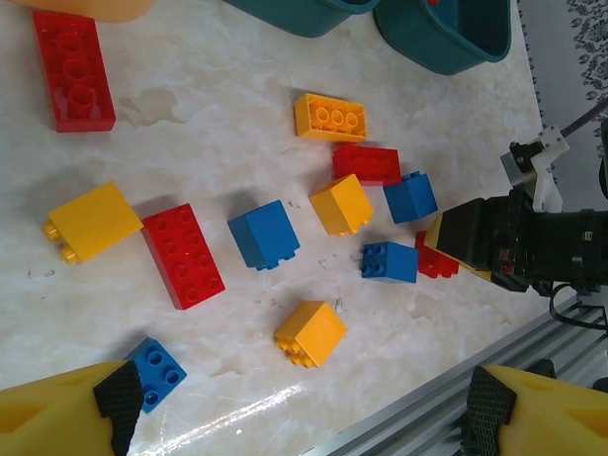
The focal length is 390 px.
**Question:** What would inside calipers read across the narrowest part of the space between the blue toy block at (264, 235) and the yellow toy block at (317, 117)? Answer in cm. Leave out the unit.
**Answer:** 7.4

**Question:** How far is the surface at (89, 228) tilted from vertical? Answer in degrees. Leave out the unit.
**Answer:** 89

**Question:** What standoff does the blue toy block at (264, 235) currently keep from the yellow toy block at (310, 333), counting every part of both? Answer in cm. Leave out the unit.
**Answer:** 4.1

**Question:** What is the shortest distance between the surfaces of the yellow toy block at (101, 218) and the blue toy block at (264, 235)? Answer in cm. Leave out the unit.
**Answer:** 6.6

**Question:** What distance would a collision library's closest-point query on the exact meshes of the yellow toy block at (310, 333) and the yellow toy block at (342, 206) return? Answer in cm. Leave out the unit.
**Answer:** 6.1

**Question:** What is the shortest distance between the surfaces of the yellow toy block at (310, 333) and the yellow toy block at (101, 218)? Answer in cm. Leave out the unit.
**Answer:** 12.5

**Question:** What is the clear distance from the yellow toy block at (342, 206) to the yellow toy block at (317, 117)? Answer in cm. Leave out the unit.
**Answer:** 3.6

